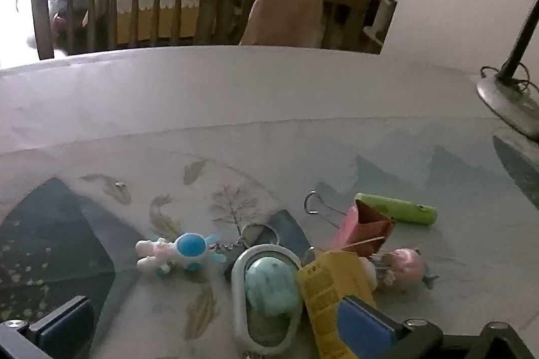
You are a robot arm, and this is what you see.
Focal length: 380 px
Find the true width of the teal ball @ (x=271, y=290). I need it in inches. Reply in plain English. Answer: Looks like 1.2 in.
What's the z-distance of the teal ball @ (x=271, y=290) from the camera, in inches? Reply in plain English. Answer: It's 8.3 in away.
